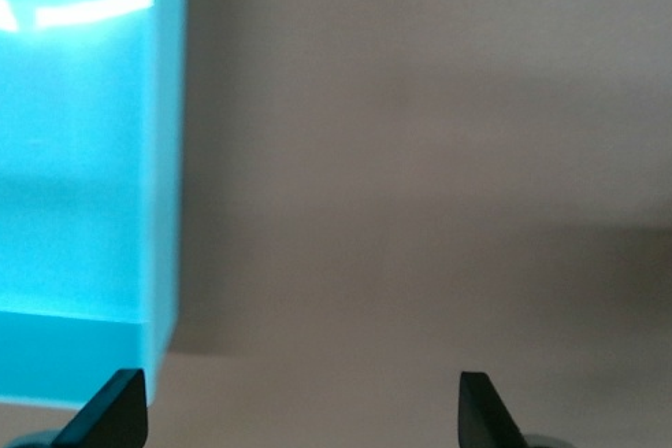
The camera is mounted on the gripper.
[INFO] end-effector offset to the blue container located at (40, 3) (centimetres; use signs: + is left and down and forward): (20, -18, 23)
